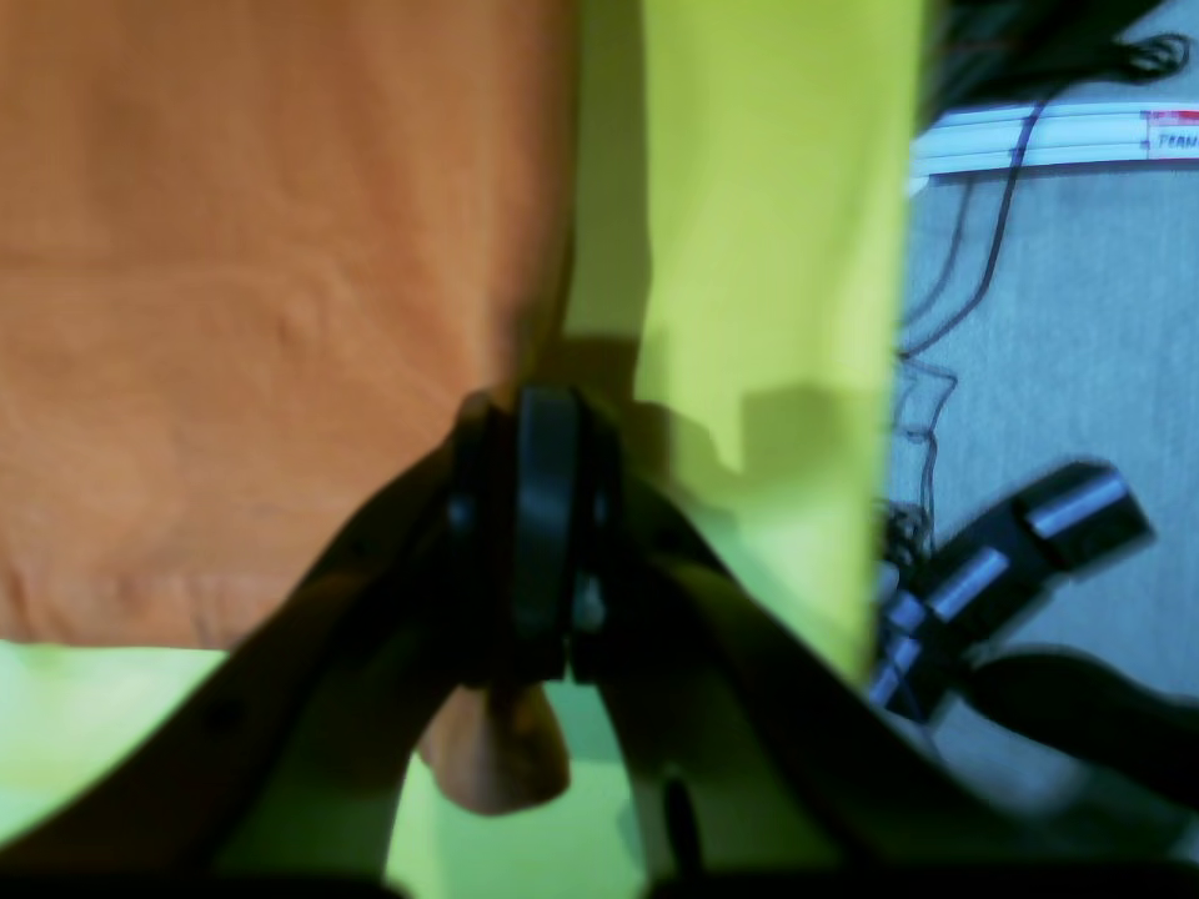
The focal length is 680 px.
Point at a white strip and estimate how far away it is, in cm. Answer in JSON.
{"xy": [1073, 136], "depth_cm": 73.4}
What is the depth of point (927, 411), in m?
0.81
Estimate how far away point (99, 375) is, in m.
0.18
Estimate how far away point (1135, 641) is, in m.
0.80
